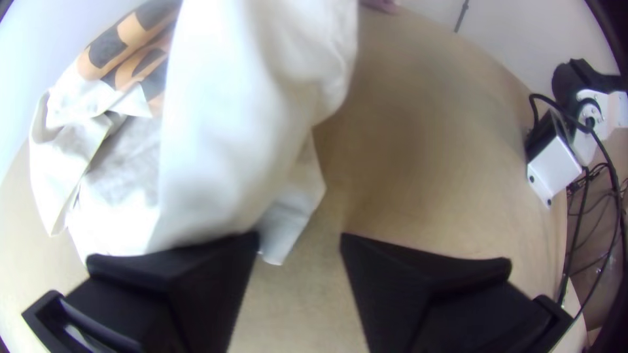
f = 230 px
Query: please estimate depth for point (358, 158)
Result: Maybe 5.6 inches.
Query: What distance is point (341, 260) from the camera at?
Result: Estimated at 4.3 inches.
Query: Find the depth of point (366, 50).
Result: Roughly 8.3 inches from the viewpoint.
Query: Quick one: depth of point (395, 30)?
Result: Estimated at 9.8 inches.
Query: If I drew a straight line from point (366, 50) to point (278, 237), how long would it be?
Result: My estimate is 8.5 inches.
